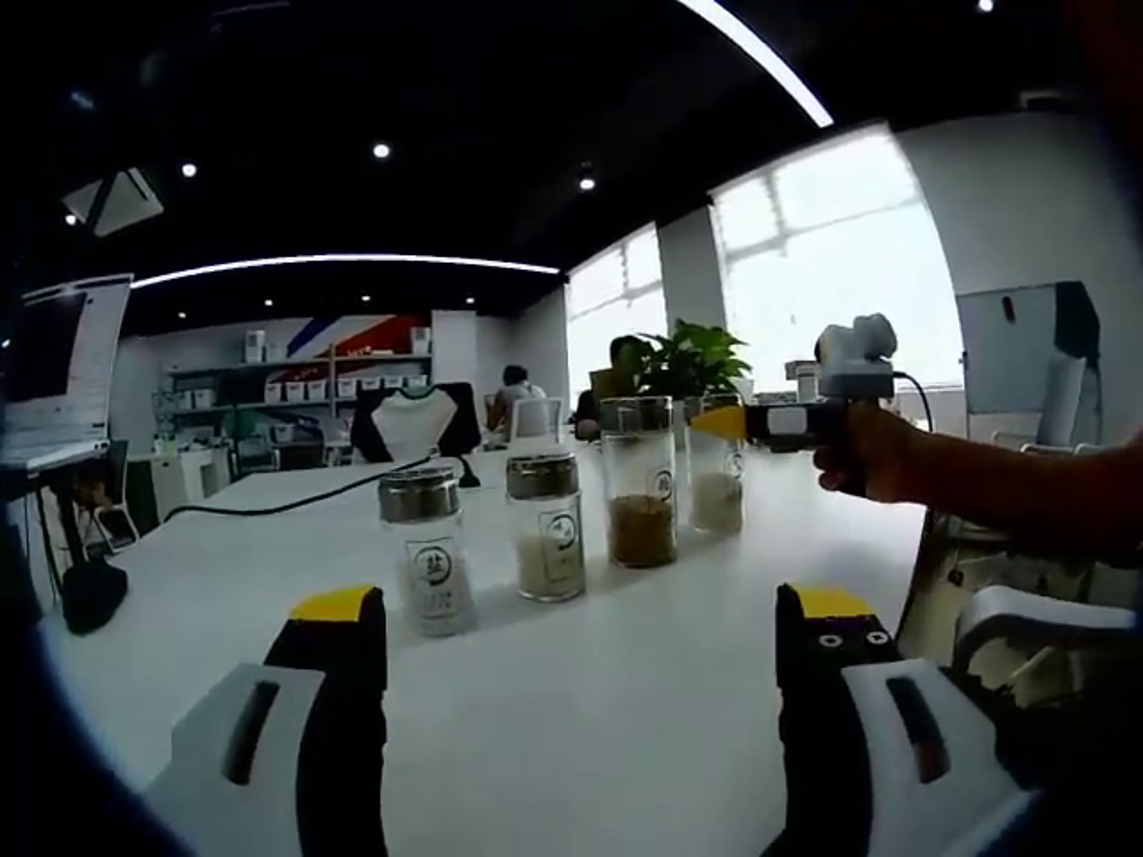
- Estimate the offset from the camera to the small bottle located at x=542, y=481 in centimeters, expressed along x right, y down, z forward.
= (-2.4, 3.1, 21.2)
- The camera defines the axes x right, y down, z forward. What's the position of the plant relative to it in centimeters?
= (27.1, -16.4, 97.2)
